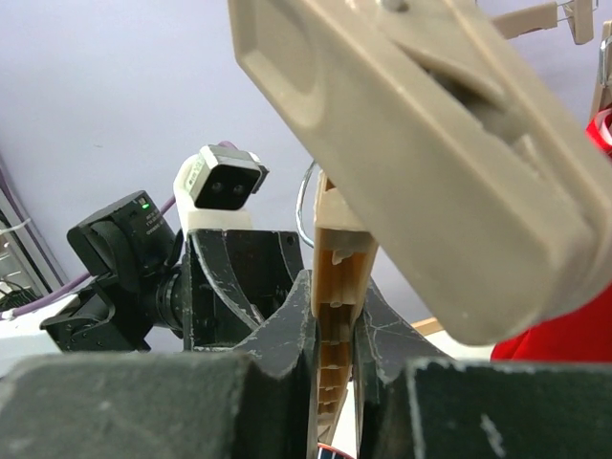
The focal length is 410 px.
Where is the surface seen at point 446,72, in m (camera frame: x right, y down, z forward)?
(0.022, -0.025, 0.063)

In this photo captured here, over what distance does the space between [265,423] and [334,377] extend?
0.083m

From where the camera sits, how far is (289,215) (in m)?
0.703

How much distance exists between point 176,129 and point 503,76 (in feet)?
2.094

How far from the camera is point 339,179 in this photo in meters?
0.080

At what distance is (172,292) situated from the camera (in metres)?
0.326

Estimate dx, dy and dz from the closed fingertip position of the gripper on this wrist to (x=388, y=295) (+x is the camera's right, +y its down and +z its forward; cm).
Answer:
(14.3, 10.6, 60.9)

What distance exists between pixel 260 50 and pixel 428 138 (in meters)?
0.042

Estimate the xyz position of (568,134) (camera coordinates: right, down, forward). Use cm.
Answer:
(3.9, -1.4, 5.8)

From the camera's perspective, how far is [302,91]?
0.260 ft

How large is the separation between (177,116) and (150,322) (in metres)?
0.375

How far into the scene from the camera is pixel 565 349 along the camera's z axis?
231 millimetres

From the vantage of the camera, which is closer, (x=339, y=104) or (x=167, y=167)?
(x=339, y=104)

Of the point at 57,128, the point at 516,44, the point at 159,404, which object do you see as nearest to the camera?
the point at 159,404

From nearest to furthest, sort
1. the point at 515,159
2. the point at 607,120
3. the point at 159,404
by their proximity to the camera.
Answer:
the point at 159,404, the point at 515,159, the point at 607,120

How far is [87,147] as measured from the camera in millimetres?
654

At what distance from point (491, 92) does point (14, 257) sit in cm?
80.3

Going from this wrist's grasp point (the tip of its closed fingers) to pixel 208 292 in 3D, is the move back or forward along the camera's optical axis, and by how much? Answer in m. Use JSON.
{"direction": "forward", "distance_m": 0.122}

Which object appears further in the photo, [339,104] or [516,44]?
[516,44]

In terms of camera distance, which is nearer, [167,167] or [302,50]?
[302,50]

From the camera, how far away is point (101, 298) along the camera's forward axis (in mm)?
355

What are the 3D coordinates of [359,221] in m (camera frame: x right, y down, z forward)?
(0.011, -0.002, 0.086)

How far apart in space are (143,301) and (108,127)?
1.299 ft

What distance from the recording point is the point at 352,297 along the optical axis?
0.101m

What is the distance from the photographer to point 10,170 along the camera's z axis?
665 millimetres

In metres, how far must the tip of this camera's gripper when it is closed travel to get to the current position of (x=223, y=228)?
0.170

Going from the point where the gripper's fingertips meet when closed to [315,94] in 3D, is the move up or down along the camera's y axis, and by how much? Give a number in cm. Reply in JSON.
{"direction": "up", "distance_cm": 4.2}
